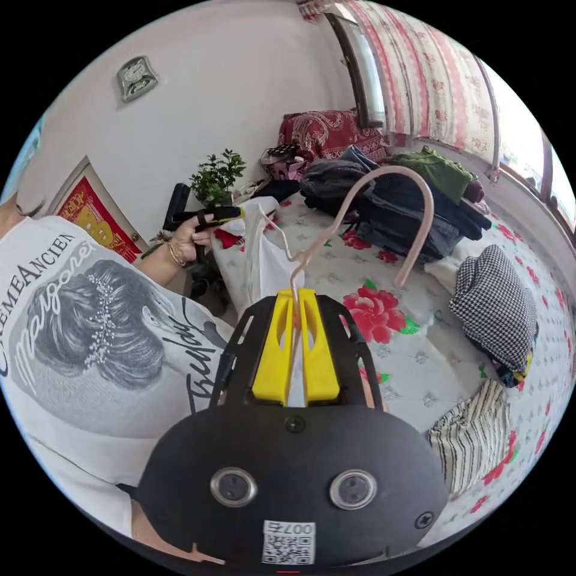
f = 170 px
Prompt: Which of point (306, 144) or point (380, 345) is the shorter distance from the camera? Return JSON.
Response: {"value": "point (380, 345)"}

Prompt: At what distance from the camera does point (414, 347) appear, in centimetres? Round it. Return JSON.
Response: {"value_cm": 41}

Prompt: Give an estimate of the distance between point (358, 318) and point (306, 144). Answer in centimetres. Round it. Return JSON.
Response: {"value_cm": 148}

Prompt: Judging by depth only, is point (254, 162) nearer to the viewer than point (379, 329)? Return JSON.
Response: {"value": false}

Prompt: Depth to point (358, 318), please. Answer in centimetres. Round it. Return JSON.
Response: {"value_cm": 50}

